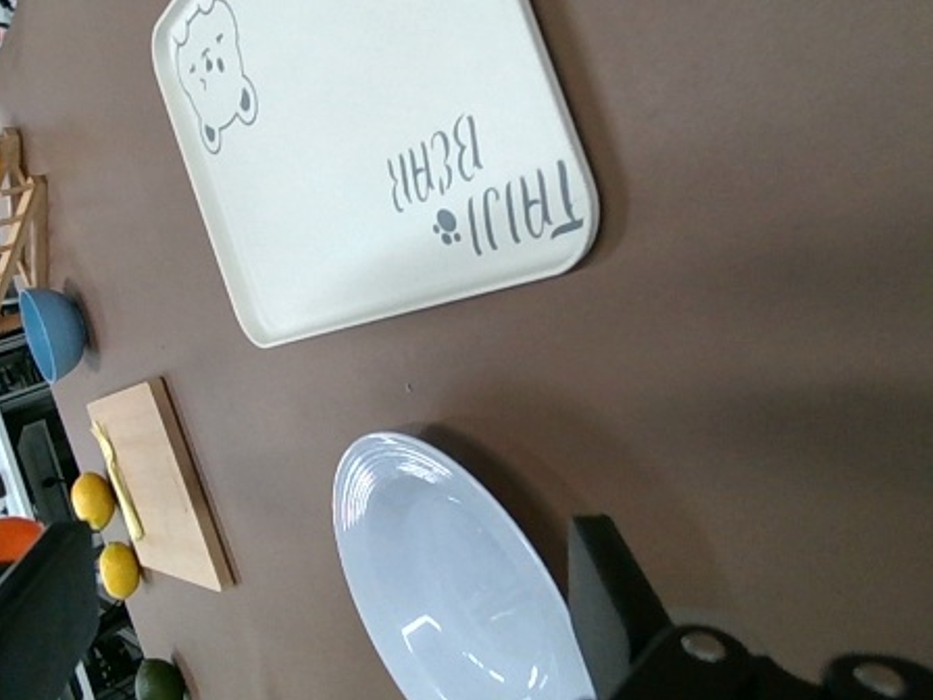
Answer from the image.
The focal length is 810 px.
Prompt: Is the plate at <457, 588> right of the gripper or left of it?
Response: right

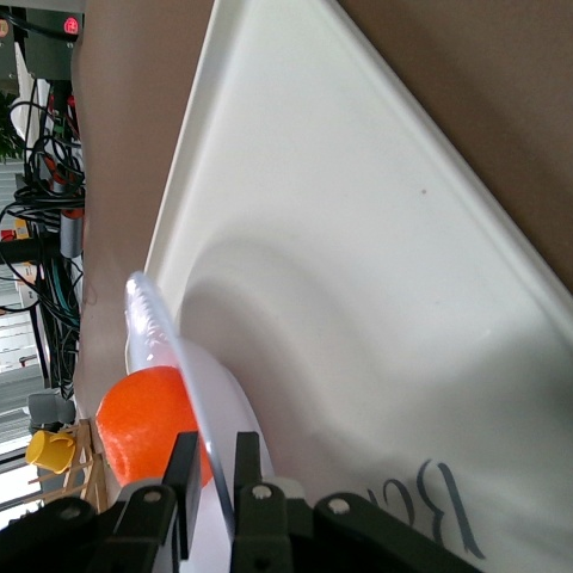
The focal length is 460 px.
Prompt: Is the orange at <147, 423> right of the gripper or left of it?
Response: left

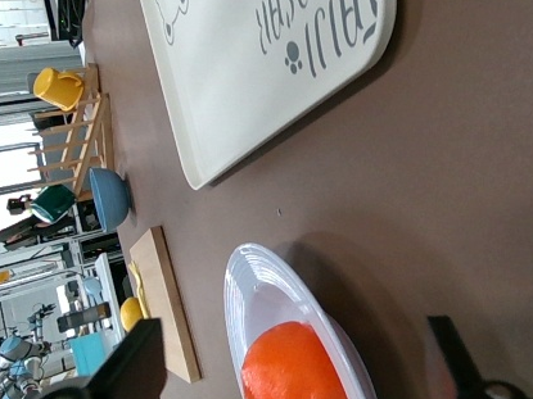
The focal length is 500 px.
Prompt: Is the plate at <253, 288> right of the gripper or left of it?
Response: left

